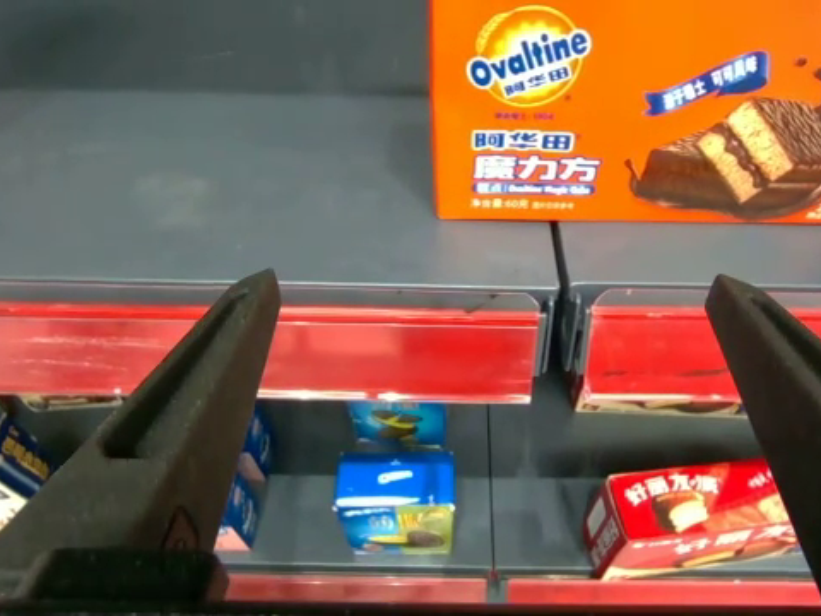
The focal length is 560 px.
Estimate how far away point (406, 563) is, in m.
0.537
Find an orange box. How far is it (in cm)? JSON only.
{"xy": [693, 112], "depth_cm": 19.9}
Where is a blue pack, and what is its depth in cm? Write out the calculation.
Pixel: (394, 486)
Opposite edges: (334, 503), (454, 503)
Size in the image = 454 - 334 = 120 px
True size ≈ 9.9 cm
Depth = focal length · true size / size in the image = 560 · 9.9 / 120 = 46.2 cm
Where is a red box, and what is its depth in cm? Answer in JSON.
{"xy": [678, 519], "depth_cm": 47.2}
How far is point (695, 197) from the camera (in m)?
0.229
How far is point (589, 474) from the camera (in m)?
0.600
